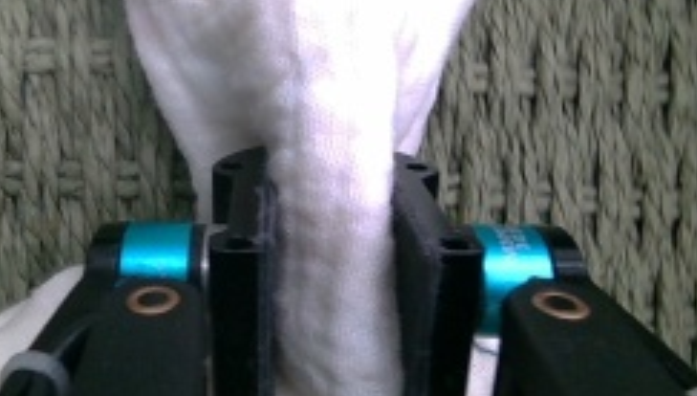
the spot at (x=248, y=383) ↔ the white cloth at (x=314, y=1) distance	0.060m
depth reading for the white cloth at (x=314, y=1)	0.101m
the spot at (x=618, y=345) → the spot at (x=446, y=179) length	0.062m
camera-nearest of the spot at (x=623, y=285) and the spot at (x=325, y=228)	The spot at (x=325, y=228)
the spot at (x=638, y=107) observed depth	0.140m
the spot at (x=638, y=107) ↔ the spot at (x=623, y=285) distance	0.038m
